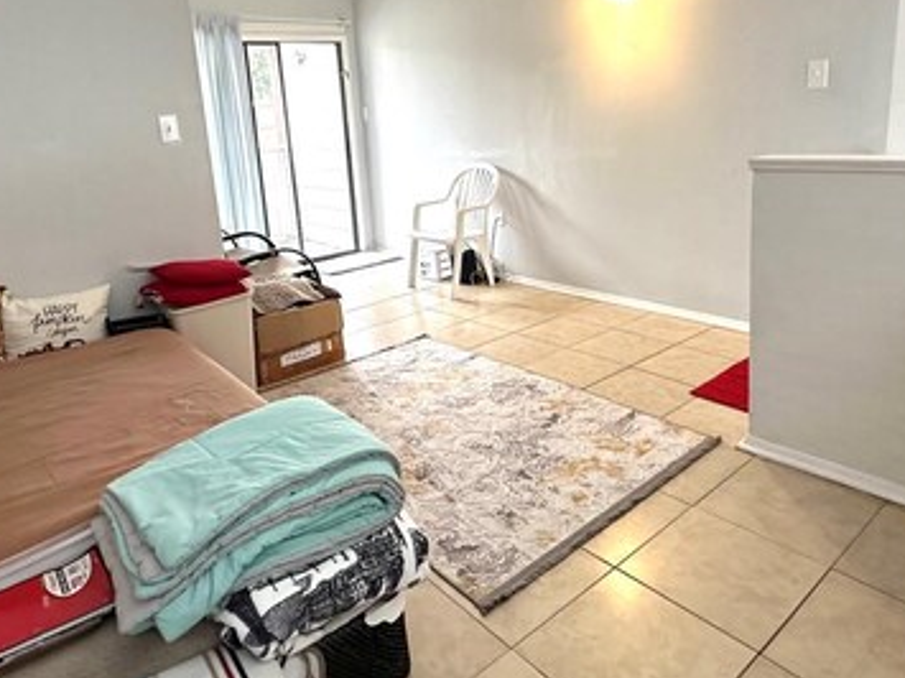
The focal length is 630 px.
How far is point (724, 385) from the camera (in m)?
2.721
